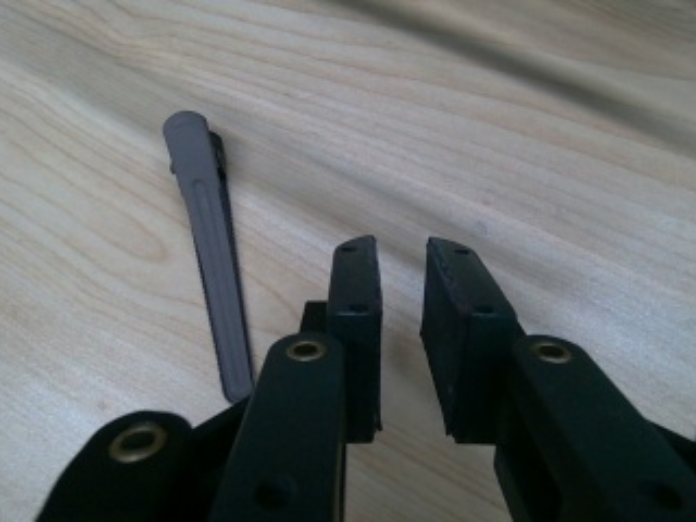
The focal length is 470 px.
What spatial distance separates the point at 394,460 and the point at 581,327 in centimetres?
5.8

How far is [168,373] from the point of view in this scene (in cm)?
12.0

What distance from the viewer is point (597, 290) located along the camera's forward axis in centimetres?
12.1

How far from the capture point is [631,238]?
12.5 cm

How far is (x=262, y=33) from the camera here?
0.155 m

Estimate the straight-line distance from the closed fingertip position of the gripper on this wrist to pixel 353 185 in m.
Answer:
0.038

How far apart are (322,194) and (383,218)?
0.061 ft

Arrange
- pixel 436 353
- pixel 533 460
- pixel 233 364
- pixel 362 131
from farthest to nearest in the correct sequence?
pixel 362 131, pixel 233 364, pixel 436 353, pixel 533 460

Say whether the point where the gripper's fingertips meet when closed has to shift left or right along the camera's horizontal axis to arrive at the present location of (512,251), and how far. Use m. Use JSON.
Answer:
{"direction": "right", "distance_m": 0.032}

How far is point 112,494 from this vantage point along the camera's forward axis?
0.167 ft

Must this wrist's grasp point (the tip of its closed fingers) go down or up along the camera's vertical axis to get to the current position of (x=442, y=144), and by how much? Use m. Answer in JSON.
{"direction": "up", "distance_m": 0.041}

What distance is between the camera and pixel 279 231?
132 mm

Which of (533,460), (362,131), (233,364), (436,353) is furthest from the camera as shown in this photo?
(362,131)

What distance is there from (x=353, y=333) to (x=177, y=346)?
0.066 metres

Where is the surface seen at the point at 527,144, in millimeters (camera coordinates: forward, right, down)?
(136, 53, -34)

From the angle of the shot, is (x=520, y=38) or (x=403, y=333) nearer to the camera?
(x=403, y=333)

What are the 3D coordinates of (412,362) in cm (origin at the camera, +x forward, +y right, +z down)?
(11.8, 1.6, 2.5)

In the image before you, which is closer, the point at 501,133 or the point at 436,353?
the point at 436,353

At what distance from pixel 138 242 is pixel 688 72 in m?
0.171

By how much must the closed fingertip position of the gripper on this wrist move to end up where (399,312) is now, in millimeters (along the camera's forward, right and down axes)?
(10, 1, 7)

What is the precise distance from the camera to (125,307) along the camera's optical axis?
0.127 meters

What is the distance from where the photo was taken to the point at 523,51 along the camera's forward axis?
0.483 feet

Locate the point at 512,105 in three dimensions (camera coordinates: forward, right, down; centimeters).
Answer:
(14.1, 5.0, -4.7)

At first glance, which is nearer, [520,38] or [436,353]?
[436,353]

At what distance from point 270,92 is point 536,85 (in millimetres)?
82

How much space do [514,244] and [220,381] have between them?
0.084 meters

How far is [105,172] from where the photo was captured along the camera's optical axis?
0.141 metres
